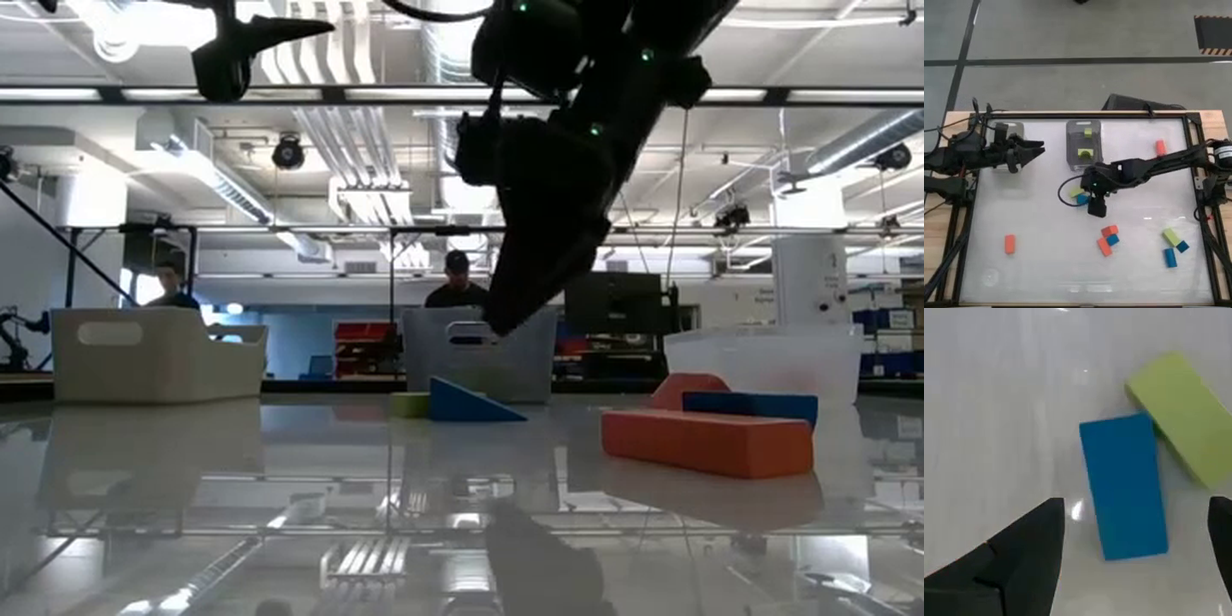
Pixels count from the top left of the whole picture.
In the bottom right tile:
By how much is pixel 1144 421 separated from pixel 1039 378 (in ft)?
0.219

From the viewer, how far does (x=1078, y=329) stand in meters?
0.184

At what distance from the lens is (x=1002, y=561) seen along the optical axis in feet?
0.225

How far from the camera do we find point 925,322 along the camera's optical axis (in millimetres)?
198

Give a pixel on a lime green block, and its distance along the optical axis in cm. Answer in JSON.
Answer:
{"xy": [1190, 418], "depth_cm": 14.9}

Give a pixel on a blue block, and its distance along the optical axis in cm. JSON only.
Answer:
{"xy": [1124, 501], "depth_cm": 14.7}

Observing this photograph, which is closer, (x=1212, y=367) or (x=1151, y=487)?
(x=1151, y=487)

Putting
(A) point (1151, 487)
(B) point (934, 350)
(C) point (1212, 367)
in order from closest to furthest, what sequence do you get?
(A) point (1151, 487), (C) point (1212, 367), (B) point (934, 350)

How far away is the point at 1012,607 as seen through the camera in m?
0.064

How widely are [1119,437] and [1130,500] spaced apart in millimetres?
27

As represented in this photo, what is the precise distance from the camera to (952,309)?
19.7 cm

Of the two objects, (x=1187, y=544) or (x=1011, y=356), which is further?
(x=1011, y=356)

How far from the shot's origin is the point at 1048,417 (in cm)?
17.9

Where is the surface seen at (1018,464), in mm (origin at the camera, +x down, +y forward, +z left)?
(1, 177, 29)

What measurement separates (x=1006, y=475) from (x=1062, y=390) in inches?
1.98

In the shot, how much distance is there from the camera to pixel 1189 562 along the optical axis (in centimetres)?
15.7

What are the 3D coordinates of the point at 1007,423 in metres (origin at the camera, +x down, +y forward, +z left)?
(-0.019, 0.181, 0.035)

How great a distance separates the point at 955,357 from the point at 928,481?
0.066 metres

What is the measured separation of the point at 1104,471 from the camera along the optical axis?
0.145m
